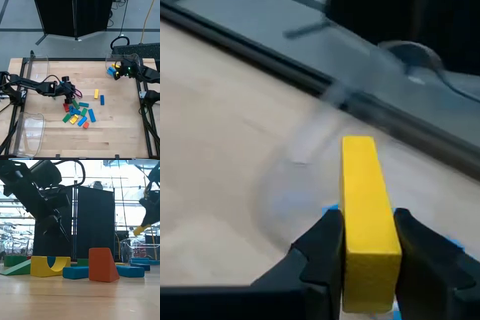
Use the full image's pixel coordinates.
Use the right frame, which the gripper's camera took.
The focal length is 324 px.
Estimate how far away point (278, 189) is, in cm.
28.9
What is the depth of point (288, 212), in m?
0.279
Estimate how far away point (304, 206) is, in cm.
28.2
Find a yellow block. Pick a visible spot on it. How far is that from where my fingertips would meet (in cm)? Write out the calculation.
Where the fingertips would meet: pixel (371, 220), depth ≈ 10.9 cm
Yellow block: pixel (364, 200), depth ≈ 10.3 cm
Ahead = object depth - fingertip depth = 10.3 - 10.9 = -0.6 cm
Right of the fingertips ≈ -0.3 cm
Down from the fingertips ≈ -0.7 cm
Straight-line distance = √(ahead² + right² + down²) = √((-0.6)² + (-0.3)² + (-0.7)²) = 1.0 cm
